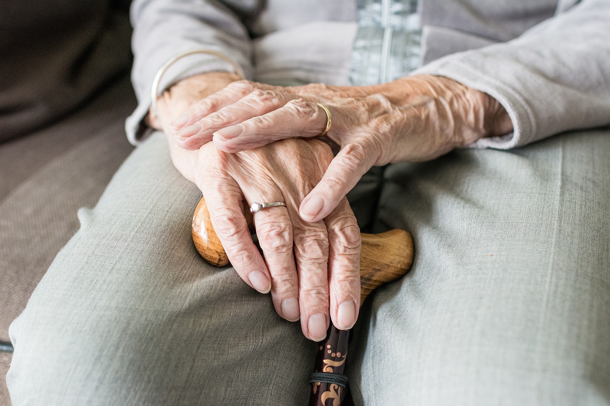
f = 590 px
The true width of the walking cane is 10 cm.
The walking cane has a depth from the camera of 34 cm.
Based on the photo, the length of the silver ring with stone is estimated at 2 cm.
Along the camera's viewing axis, the sleeve cuff at (492,90) is 38 cm out.
As the crow flies, the sleeve cuff at (492,90) to the silver ring with stone at (265,205) is 17 cm.
